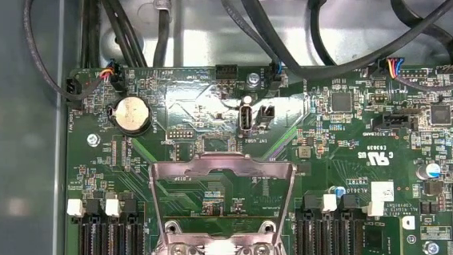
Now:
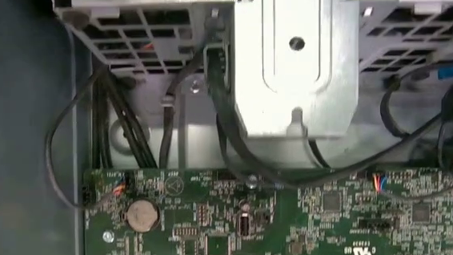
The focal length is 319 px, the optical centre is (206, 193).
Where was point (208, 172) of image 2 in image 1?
[206, 70]
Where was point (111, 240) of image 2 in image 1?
[97, 143]
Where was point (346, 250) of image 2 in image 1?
[360, 155]
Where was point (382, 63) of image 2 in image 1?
out of view
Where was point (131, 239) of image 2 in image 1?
[119, 143]
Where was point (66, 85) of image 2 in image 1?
out of view
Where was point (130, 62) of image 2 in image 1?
out of view
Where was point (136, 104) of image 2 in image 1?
[130, 12]
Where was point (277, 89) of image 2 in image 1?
out of view
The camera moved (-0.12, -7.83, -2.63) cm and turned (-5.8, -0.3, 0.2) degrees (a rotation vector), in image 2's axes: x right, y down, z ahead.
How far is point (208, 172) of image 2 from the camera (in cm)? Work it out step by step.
In image 1: (206, 70)
Lens distortion: small
Without the rotation = (206, 70) rotated by (5.8, 0.3, -0.2) degrees = (207, 31)
Parallax in y = 31 - 172 = -141 px
Pixels from centre = 31 - 193 = -162 px
Depth = (focal length · move down - pixels from centre · move ahead) / parallax = (319 · (-7.83) - (-162) · (-2.63)) / (-141) = (-2497.77 - 426.06) / (-141) = -2923.83 / (-141) = 20.7 cm
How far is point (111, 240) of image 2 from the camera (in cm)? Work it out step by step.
In image 1: (97, 143)
Lens distortion: small
Without the rotation = (97, 143) rotated by (5.8, 0.3, -0.2) degrees = (96, 110)
Parallax in y = 110 - 240 = -130 px
Pixels from centre = 110 - 193 = -83 px
Depth = (focal length · move down - pixels from centre · move ahead) / parallax = (319 · (-7.83) - (-83) · (-2.63)) / (-130) = (-2497.77 - 218.29) / (-130) = -2716.06 / (-130) = 20.9 cm
